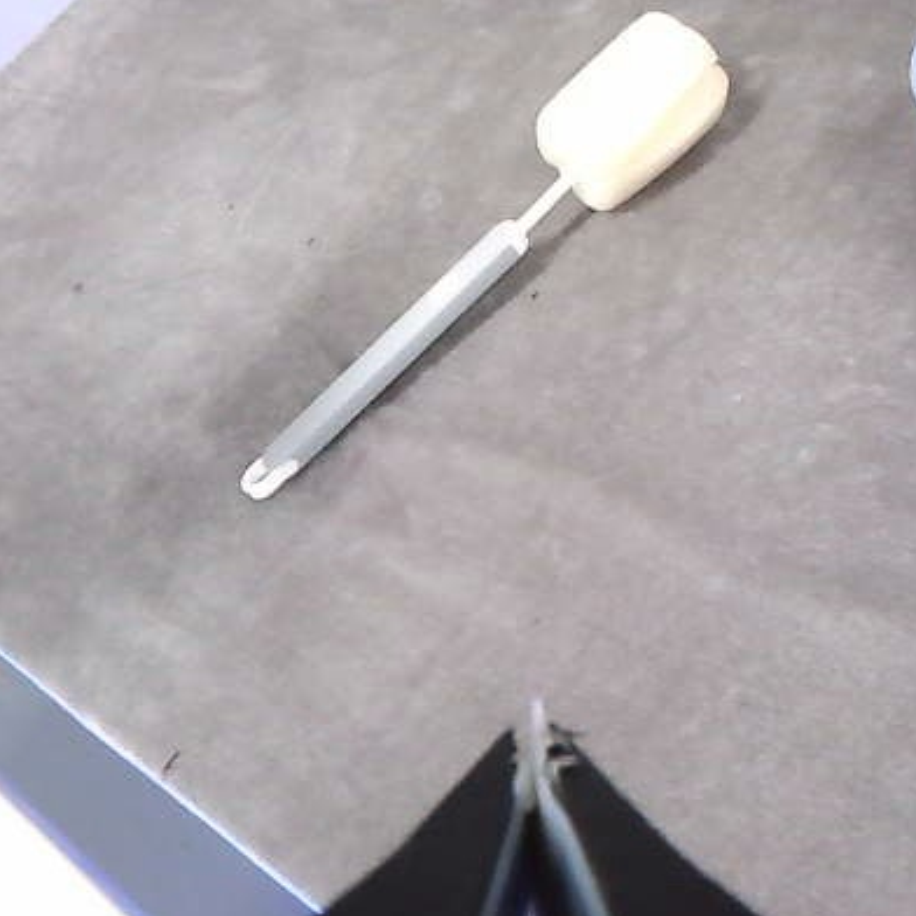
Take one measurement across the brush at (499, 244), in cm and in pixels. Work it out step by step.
True span ≈ 27.1 cm
Edges: (250, 494), (704, 40)
Apparent span = √((704 - 250)² + (494 - 40)²) = 642 px
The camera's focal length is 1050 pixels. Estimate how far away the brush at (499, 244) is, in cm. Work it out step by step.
Depth = focal length · true span / apparent span = 1050 · 27.1 / 642 = 44.3 cm
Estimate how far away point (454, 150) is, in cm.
53.2
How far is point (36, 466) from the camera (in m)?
0.517
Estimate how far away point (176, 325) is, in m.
0.537
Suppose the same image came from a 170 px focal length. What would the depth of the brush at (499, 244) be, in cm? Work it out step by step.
Depth = focal length · true span / apparent span = 170 · 27.1 / 642 = 7.2 cm
